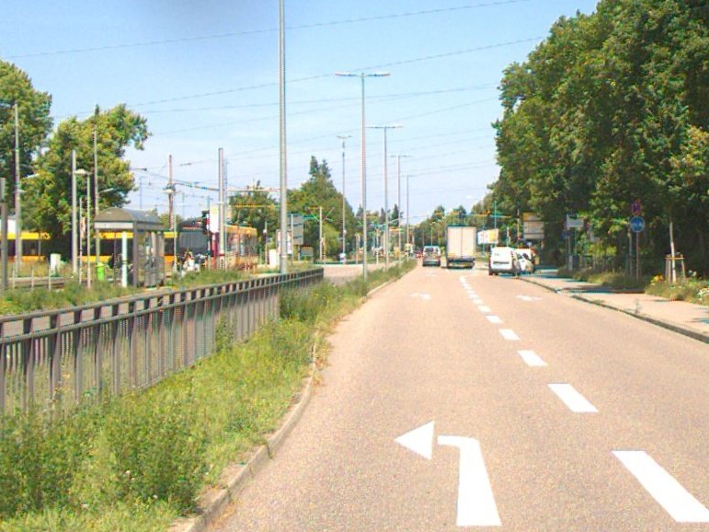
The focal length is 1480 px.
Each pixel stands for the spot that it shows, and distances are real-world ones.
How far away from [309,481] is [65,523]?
2.88m

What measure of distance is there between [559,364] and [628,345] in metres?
4.34

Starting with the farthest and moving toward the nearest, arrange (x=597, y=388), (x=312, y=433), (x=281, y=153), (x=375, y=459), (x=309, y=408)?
(x=281, y=153), (x=597, y=388), (x=309, y=408), (x=312, y=433), (x=375, y=459)

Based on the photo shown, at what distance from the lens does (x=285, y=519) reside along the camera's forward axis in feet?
28.4

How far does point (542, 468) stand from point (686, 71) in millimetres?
42822

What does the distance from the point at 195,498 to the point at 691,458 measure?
14.8 feet

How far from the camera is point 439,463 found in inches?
427

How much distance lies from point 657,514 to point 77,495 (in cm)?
331

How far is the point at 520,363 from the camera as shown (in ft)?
68.7

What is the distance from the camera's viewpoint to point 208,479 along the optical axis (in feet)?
29.5

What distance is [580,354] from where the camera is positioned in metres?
22.9

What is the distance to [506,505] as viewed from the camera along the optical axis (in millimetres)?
9001

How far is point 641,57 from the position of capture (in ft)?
179

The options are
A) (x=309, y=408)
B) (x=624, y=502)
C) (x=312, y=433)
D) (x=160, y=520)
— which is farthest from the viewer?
(x=309, y=408)

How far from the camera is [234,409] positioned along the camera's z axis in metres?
13.3

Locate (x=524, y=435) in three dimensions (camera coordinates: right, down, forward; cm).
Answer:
(143, 136, 1247)

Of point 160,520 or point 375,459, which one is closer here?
point 160,520

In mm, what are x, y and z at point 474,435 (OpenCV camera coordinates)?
(1022, 1375, 12639)

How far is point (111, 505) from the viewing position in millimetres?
8355

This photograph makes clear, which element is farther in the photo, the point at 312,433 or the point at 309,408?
the point at 309,408

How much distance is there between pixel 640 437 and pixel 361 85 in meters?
51.8

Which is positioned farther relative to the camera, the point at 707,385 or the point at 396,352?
the point at 396,352

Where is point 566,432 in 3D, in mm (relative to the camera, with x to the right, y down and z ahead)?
(1835, 1364, 12733)
